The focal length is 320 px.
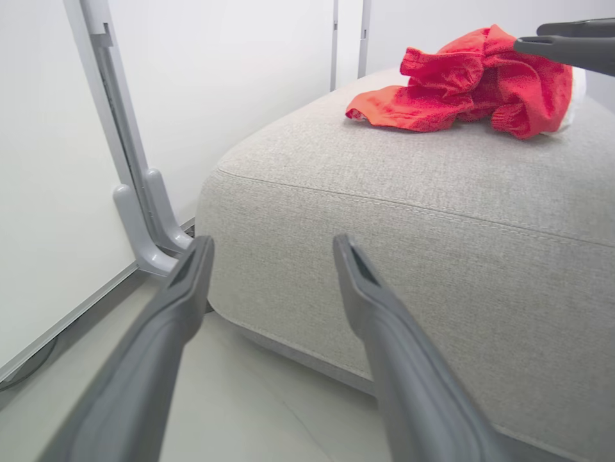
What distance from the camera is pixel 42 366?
504 mm

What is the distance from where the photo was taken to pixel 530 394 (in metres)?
0.289

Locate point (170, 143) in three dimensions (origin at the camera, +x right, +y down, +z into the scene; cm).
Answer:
(-29.4, -18.9, 64.7)

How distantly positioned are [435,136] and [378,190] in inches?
4.26

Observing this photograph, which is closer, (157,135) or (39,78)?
(39,78)

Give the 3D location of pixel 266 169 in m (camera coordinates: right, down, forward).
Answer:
(-0.046, -0.071, 0.355)

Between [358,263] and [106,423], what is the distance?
0.217 feet

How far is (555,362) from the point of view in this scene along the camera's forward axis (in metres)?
0.265

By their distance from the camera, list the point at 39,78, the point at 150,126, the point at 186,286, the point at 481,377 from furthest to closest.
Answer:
the point at 150,126
the point at 39,78
the point at 481,377
the point at 186,286

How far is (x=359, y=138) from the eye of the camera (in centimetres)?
36.9

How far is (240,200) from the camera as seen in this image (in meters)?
0.357

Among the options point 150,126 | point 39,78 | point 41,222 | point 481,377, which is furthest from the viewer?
point 150,126

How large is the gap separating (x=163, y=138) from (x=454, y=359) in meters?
0.626

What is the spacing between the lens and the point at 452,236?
0.273m

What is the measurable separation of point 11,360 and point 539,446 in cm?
68.6

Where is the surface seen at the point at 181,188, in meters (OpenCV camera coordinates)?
(-0.295, -0.099, 0.712)

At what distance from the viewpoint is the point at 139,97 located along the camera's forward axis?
55.0 centimetres

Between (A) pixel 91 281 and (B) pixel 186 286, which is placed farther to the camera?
(A) pixel 91 281

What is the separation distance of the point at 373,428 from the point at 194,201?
60.2 cm

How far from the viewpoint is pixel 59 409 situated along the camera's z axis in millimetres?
448

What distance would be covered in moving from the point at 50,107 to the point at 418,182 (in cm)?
50.7

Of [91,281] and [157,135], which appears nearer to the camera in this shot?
[91,281]

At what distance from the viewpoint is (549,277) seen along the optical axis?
24.9 cm
